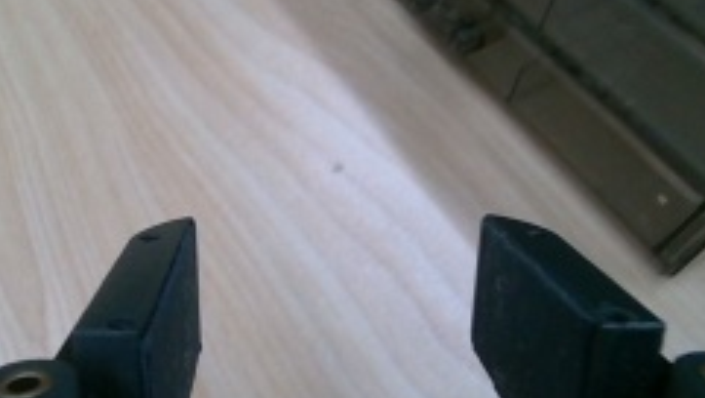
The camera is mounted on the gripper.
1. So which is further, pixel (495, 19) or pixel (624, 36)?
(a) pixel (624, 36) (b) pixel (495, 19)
b
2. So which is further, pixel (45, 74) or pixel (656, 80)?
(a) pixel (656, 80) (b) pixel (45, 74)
b
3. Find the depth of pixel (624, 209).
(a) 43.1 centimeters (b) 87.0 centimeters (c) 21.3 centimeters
c
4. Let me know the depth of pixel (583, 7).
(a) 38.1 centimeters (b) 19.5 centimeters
b
